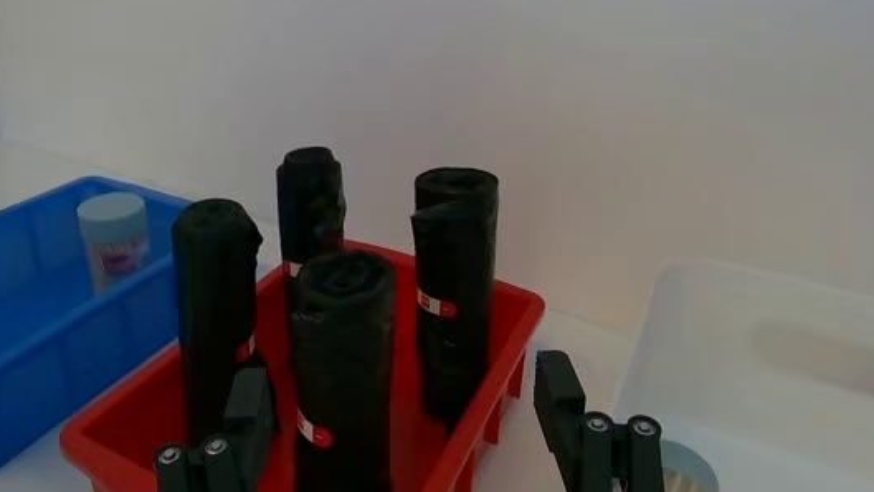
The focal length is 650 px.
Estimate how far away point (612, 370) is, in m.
0.473
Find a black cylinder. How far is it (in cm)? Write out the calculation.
Location: (347, 291)
Edges: (298, 389), (390, 391)
Size in pixels = √((390 − 298)² + (391 − 389)²) = 92 px
Physical size ≈ 4.0 cm
Depth = focal length × physical size / size in pixels = 650 × 4.0 / 92 = 28.3 cm
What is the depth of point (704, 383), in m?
0.398
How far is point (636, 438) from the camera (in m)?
0.139
